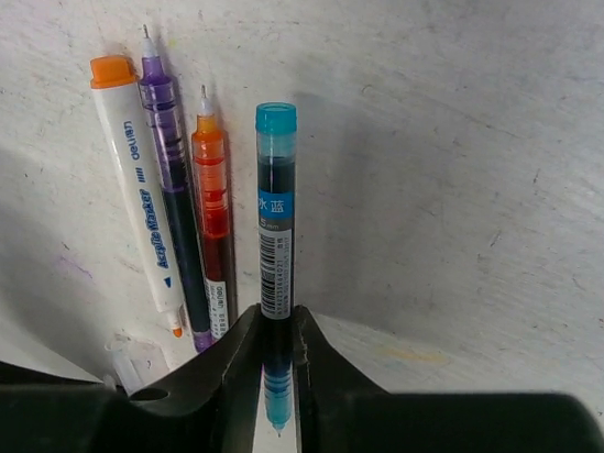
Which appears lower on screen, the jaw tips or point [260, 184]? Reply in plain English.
In the camera image, the jaw tips appear lower than point [260, 184].
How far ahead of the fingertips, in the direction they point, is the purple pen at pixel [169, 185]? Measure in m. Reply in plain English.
Measured along the approach axis, the fingertips are short of the purple pen at pixel [169, 185] by 0.026 m.
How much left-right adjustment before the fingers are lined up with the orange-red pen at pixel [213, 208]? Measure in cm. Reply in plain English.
The lateral offset of the orange-red pen at pixel [213, 208] from the gripper fingertips is 2.0 cm to the left.
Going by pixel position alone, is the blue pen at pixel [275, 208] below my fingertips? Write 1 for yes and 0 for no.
0.
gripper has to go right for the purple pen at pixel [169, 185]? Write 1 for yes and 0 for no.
0
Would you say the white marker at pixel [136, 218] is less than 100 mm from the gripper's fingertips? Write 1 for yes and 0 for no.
1
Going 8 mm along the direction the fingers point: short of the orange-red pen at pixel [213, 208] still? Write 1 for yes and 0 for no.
1
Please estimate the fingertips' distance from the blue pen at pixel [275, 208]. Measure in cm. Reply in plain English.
Measured at the fingertips, my distance to the blue pen at pixel [275, 208] is 4.6 cm.
